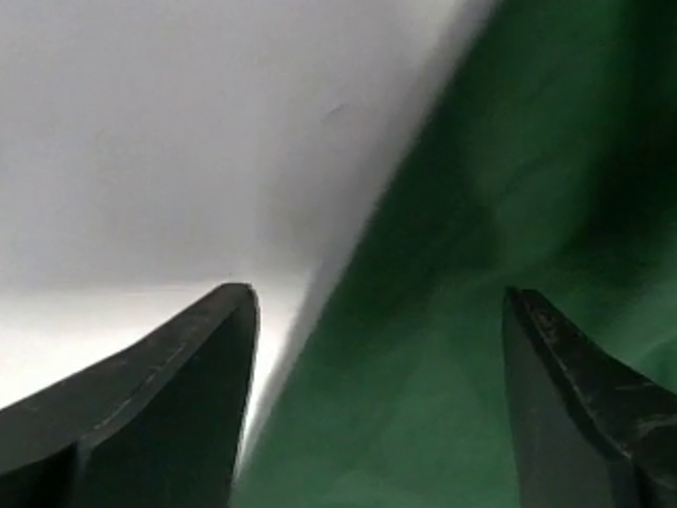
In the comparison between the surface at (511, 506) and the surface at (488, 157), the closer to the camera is the surface at (488, 157).
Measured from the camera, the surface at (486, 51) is twelve centimetres away.
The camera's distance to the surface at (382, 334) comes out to seventeen centimetres.
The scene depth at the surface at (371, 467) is twenty-two centimetres.
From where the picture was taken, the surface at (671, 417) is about eight centimetres away.
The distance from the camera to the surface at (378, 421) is twenty centimetres.
